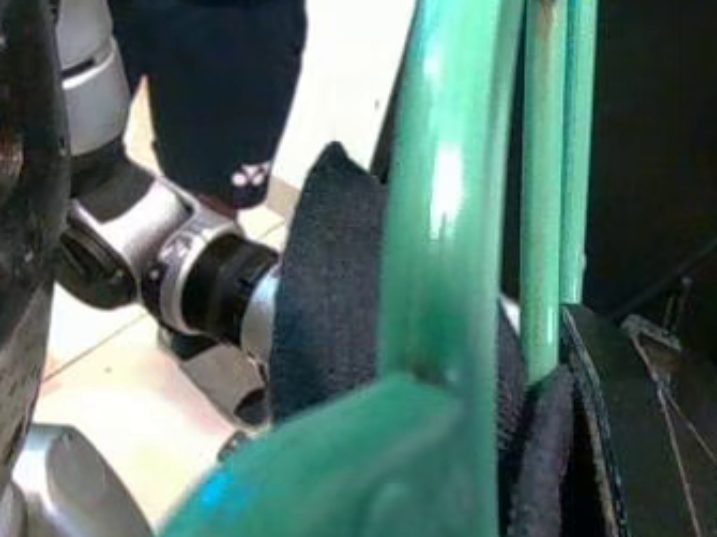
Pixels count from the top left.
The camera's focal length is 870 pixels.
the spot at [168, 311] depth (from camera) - 47.5 cm.
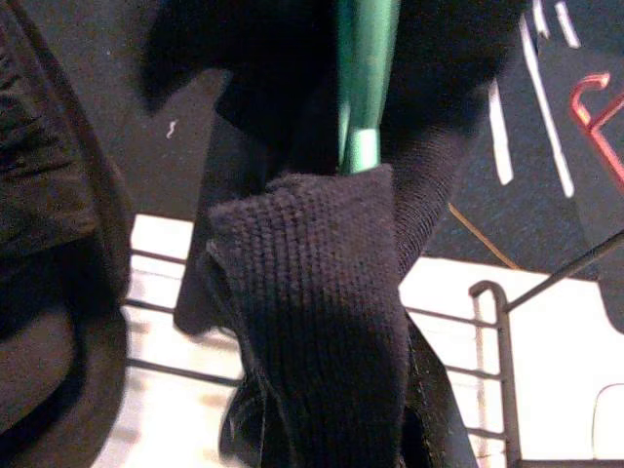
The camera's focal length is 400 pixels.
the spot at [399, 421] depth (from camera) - 6.0 cm.
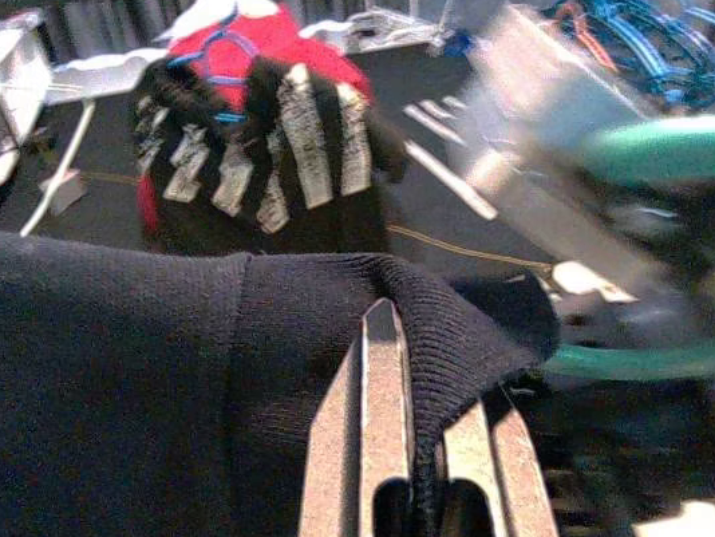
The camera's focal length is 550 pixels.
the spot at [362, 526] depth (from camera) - 6.1 cm.
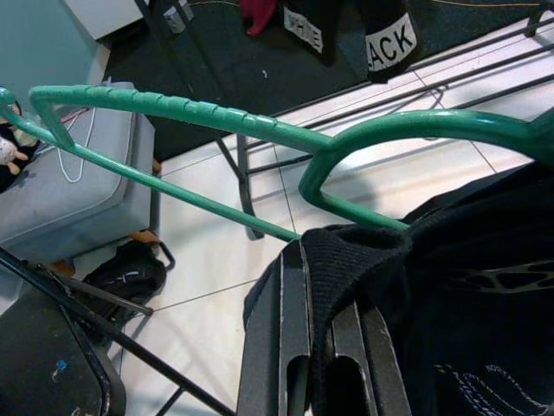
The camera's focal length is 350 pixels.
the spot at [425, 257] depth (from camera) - 10.1 cm.
